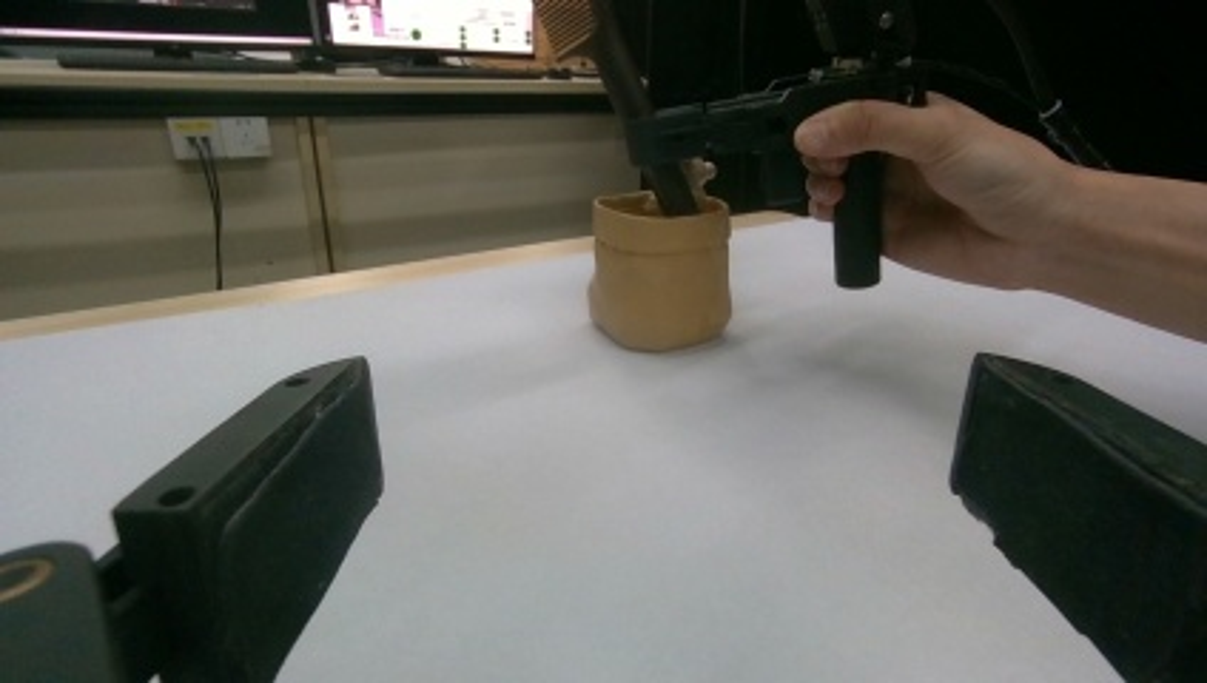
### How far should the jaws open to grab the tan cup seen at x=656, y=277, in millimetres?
Probably around 74 millimetres.

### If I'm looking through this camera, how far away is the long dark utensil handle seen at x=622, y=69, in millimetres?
Roughly 306 millimetres.

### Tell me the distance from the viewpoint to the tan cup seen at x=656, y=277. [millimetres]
Estimated at 328 millimetres.

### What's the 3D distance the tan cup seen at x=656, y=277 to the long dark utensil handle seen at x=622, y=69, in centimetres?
10.5 centimetres or so.

